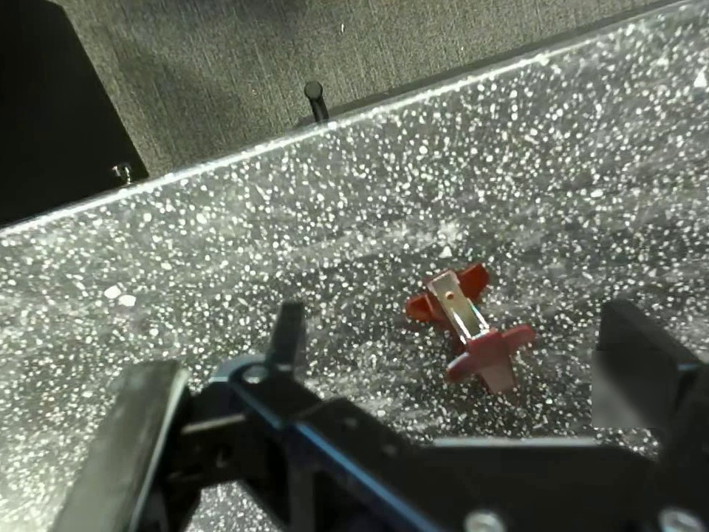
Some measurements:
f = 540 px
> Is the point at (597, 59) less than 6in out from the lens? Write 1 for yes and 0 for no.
0
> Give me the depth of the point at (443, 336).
9.8in
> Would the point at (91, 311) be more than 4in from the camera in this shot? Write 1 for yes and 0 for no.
1
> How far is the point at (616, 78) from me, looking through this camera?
8.8in
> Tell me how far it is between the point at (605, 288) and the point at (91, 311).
9.0in
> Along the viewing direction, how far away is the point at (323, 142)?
8.8in
